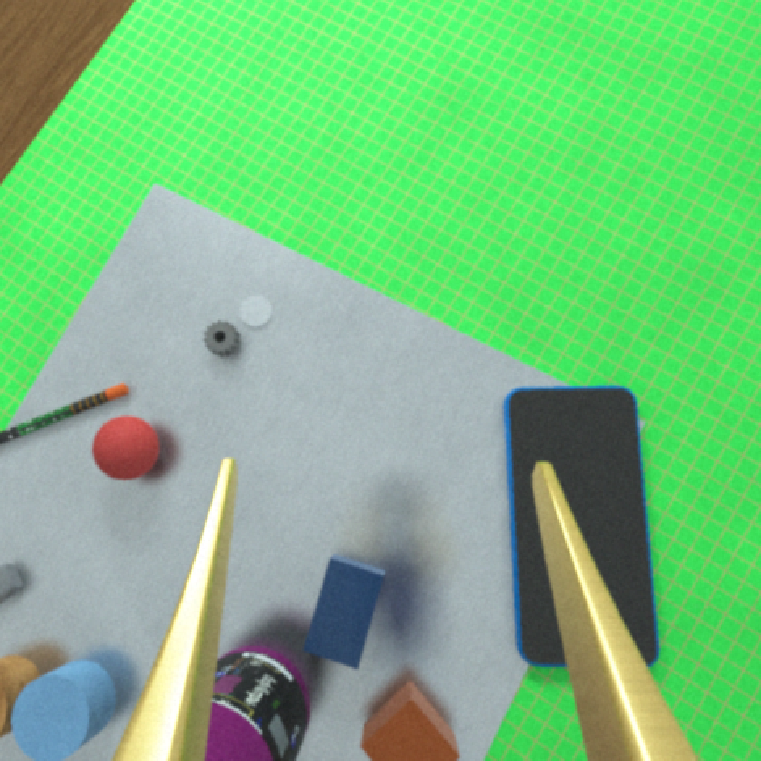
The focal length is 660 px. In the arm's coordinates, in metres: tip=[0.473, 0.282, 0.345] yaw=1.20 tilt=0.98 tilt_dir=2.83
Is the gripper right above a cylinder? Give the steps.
Cylinder: pixel (63, 710)
Where the gripper would land if lowered vertically: (392, 488)
Gap right in the picture ≈ -0.184 m
Gap up in the picture ≈ -0.124 m
Picture right, in the arm's axes = (cos(yaw), sin(yaw)) = (cos(1.20), sin(1.20)) = (0.362, 0.932)
Picture up, in the arm's axes = (-sin(yaw), cos(yaw)) = (-0.932, 0.362)
Move = gap right × picture right + gap up × picture up = -0.184 × (0.362, 0.932) + (-0.124) × (-0.932, 0.362) = (0.049, -0.216) m
Target = tip + move = (0.473, 0.282) + (0.049, -0.216) = (0.522, 0.066) m
Distance to move = √(0.049² + (-0.216)²) = 0.221 m
Lined up (within 0.02 m)? 0.221 ≥ 0.02, so no
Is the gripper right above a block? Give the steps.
Block: pixel (344, 611)
Where the gripper would land if lowered vertically: (392, 488)
Gap right in the picture ≈ -0.027 m
Gap up in the picture ≈ -0.068 m
Picture right, in the arm's axes = (cos(yaw), sin(yaw)) = (cos(1.20), sin(1.20)) = (0.362, 0.932)
Picture up, in the arm's axes = (-sin(yaw), cos(yaw)) = (-0.932, 0.362)
Move = gap right × picture right + gap up × picture up = -0.027 × (0.362, 0.932) + (-0.068) × (-0.932, 0.362) = (0.054, -0.050) m
Target = tip + move = (0.473, 0.282) + (0.054, -0.050) = (0.527, 0.232) m
Distance to move = √(0.054² + (-0.050)²) = 0.074 m
Lined up (within 0.02 m)? 0.074 ≥ 0.02, so no
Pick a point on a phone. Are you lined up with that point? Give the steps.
Phone: pixel (598, 500)
Where the gripper would land if lowered vertically: (392, 488)
Gap right in the picture ≈ 0.120 m
Gap up in the picture ≈ -0.006 m
Picture right, in the arm's axes = (cos(yaw), sin(yaw)) = (cos(1.20), sin(1.20)) = (0.362, 0.932)
Picture up, in the arm's axes = (-sin(yaw), cos(yaw)) = (-0.932, 0.362)
Move = gap right × picture right + gap up × picture up = 0.120 × (0.362, 0.932) + (-0.006) × (-0.932, 0.362) = (0.049, 0.110) m
Target = tip + move = (0.473, 0.282) + (0.049, 0.110) = (0.522, 0.392) m
Distance to move = √(0.049² + 0.110²) = 0.120 m
Lined up (within 0.02 m)? 0.120 ≥ 0.02, so no
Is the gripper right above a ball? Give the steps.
Ball: pixel (125, 448)
Where the gripper would land if lowered vertically: (392, 488)
Gap right in the picture ≈ -0.157 m
Gap up in the picture ≈ 0.022 m
Picture right, in the arm's axes = (cos(yaw), sin(yaw)) = (cos(1.20), sin(1.20)) = (0.362, 0.932)
Picture up, in the arm's axes = (-sin(yaw), cos(yaw)) = (-0.932, 0.362)
Move = gap right × picture right + gap up × picture up = -0.157 × (0.362, 0.932) + 0.022 × (-0.932, 0.362) = (-0.077, -0.138) m
Target = tip + move = (0.473, 0.282) + (-0.077, -0.138) = (0.396, 0.144) m
Distance to move = √((-0.077)² + (-0.138)²) = 0.158 m
Lined up (within 0.02 m)? 0.158 ≥ 0.02, so no
